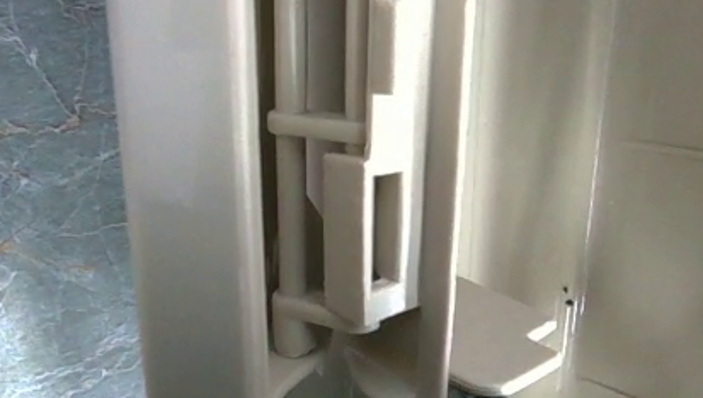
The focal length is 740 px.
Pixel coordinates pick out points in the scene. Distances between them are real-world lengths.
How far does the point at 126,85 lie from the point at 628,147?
197mm

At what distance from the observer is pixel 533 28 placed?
247mm

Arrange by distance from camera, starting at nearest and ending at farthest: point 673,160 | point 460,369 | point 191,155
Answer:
point 191,155 → point 460,369 → point 673,160

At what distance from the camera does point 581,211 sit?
24.9cm

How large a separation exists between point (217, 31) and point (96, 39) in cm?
10.8

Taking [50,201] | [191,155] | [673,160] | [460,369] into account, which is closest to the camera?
[191,155]

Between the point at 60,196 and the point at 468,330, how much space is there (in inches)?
3.92

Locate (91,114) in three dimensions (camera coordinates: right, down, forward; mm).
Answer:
(-59, -19, 171)

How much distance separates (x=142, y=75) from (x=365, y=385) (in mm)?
59

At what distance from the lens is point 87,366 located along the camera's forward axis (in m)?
0.184

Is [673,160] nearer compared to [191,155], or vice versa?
[191,155]

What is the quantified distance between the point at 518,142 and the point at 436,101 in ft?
0.555

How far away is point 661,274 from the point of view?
238mm

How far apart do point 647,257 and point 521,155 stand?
2.15 inches

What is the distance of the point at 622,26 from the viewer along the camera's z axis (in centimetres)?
23.1

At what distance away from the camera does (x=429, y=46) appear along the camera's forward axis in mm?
93

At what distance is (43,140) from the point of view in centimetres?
16.6

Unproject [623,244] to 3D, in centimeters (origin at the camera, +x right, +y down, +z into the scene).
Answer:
(9.1, 1.5, 24.3)

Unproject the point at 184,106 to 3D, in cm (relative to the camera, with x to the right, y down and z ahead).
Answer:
(-1.6, -0.9, 7.5)

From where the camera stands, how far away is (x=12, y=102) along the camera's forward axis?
160mm

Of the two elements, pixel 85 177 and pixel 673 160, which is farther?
pixel 673 160

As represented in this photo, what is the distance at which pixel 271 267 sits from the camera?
98mm

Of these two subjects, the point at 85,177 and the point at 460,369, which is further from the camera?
the point at 85,177
